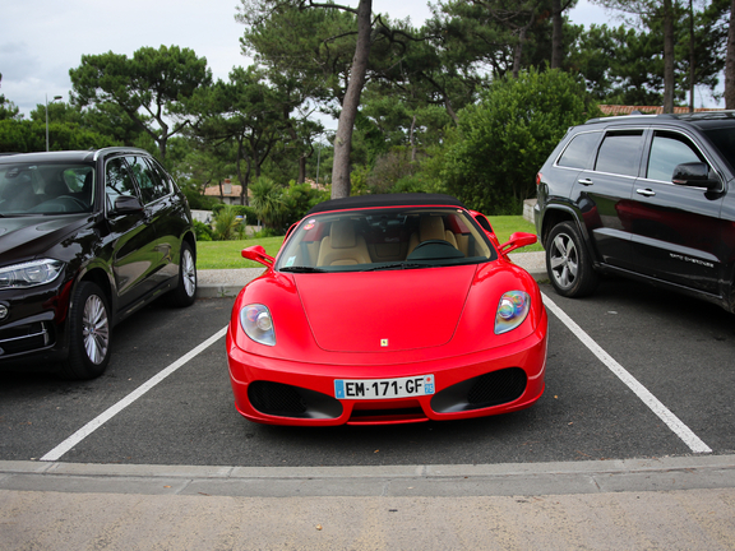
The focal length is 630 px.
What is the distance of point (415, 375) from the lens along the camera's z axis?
129 inches

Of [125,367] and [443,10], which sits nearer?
[125,367]

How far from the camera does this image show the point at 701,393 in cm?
412

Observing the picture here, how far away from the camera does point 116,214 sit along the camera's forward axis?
5.64 meters

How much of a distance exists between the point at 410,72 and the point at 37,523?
117ft

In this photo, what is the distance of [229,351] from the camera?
3.72 metres

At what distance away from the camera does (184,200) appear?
307 inches

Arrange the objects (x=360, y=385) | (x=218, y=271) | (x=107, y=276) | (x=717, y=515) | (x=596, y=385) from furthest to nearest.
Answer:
(x=218, y=271), (x=107, y=276), (x=596, y=385), (x=360, y=385), (x=717, y=515)

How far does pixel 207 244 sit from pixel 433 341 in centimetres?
1301

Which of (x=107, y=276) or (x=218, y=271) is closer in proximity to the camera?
(x=107, y=276)

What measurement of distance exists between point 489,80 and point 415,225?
116 ft

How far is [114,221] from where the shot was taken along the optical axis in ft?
18.2

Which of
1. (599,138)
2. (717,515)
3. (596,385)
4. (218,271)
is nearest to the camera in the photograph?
(717,515)

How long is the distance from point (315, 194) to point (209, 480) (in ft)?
79.2

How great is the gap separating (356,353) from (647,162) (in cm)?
383

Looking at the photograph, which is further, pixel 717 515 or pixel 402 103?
pixel 402 103

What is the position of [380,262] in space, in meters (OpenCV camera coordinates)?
(0.10, -0.10, 4.70)

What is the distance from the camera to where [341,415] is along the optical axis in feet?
11.1

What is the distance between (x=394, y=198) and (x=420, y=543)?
3099 millimetres

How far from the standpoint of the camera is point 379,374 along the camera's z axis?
10.8 ft

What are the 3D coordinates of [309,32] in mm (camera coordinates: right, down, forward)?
(-3099, -13009, 33883)

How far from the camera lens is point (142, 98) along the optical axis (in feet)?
152

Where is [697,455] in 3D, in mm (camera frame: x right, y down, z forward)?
(1698, 929, 3218)
